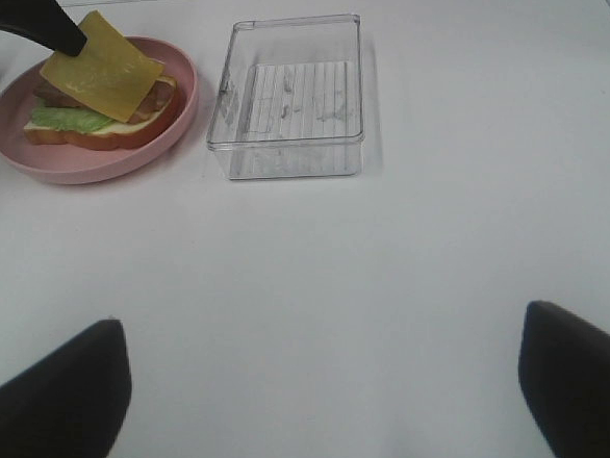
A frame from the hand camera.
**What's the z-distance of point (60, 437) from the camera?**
Roughly 93 mm.

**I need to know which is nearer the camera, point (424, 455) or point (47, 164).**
Point (424, 455).

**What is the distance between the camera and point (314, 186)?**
Roughly 452 mm.

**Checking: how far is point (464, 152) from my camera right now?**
Roughly 456 mm.

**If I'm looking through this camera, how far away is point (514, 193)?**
Roughly 422 mm.

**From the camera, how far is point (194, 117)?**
Roughly 529 mm.

